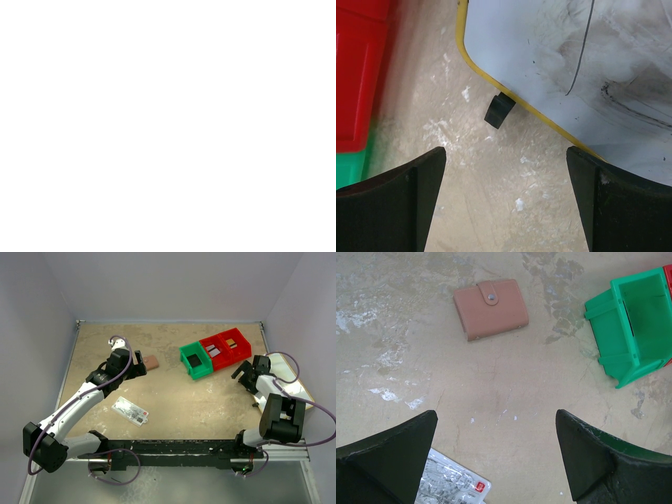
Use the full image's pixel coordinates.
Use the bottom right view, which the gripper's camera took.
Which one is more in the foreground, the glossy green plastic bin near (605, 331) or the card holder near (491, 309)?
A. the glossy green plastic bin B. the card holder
B
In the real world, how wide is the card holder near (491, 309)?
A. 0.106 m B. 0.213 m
A
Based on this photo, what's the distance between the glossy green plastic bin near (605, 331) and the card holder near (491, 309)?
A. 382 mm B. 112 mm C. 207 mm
C
